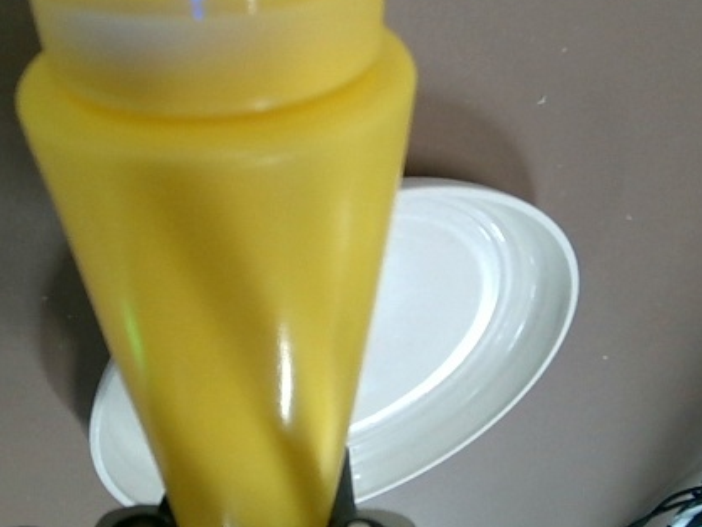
Q1. Find the real distance, not the image one, between the spot at pixel [588, 353] and the spot at pixel [193, 472]. Measure in meters. Number only.
A1. 0.332

Q2. Find the real distance, not the image one, between the spot at pixel [294, 464] and the spot at pixel [64, 281]. Measure in meters. Number only.
A2. 0.135

Q3. Find the real distance, not the image one, between the spot at pixel [345, 331] and the spot at pixel [272, 161]. Measure in meters. Number only.
A3. 0.033

Q4. Could you estimate how far the spot at pixel [64, 281] is from the camera? Measure in meters. Number only.
A4. 0.202

